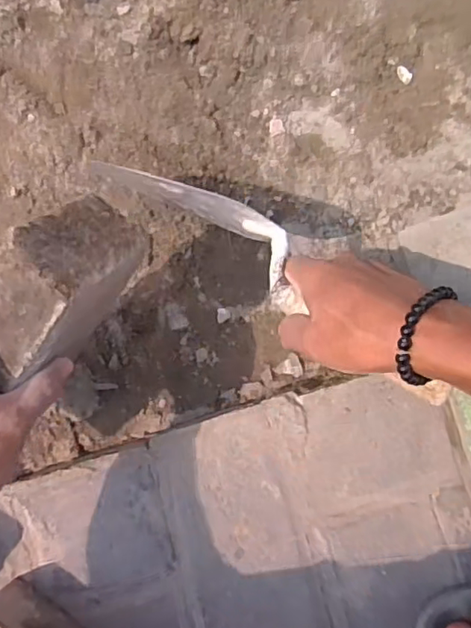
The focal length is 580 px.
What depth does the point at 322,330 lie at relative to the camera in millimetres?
354

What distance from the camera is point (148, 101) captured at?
563mm

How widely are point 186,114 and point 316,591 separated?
1.432ft

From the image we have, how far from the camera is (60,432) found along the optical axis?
0.550 metres

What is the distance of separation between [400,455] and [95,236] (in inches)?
11.67

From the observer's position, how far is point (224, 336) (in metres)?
0.546

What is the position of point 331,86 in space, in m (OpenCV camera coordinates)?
(0.097, -0.223, 0.555)

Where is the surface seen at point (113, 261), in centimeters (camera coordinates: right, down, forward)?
(-6.9, -3.2, 36.6)

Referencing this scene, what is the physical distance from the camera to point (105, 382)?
0.545 metres

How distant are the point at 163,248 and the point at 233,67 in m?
0.189

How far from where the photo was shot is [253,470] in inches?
19.16

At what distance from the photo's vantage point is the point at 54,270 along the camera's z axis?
1.083 feet

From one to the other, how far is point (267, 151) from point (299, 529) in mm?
340

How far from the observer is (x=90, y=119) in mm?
563

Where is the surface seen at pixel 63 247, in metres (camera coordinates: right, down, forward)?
(-0.093, -0.038, 0.349)

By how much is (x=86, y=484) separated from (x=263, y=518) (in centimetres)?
14.3

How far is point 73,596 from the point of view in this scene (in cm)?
48.9
